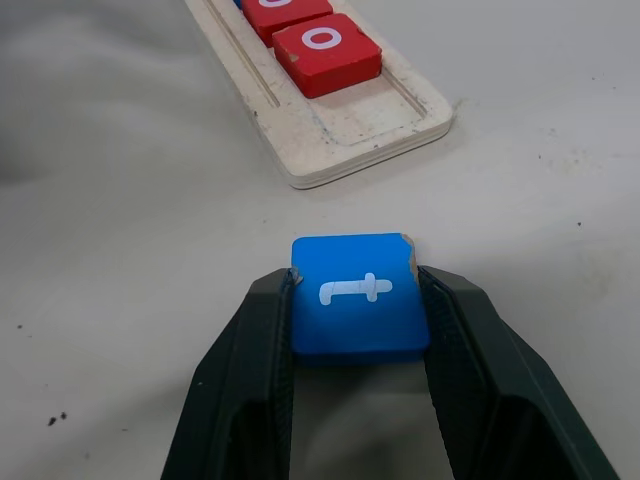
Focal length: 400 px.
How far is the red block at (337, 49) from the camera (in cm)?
14.1
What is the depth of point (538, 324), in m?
0.093
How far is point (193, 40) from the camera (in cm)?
16.0
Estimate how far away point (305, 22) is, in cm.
14.6
